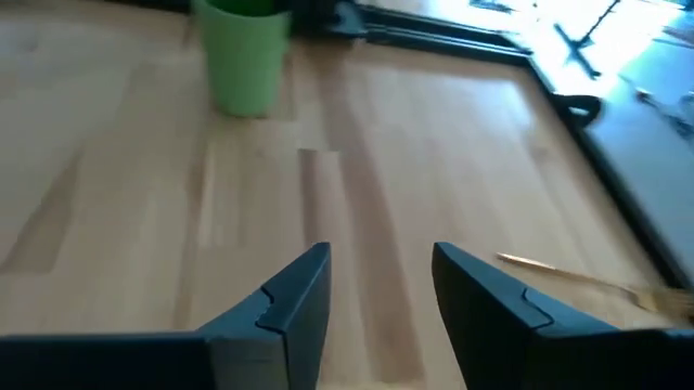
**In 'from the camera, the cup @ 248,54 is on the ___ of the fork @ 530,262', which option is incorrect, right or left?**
right

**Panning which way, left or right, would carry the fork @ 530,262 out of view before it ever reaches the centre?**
left

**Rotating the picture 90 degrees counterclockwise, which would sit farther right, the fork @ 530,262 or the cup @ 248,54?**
the fork

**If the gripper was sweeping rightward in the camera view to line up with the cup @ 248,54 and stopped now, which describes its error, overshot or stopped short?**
overshot

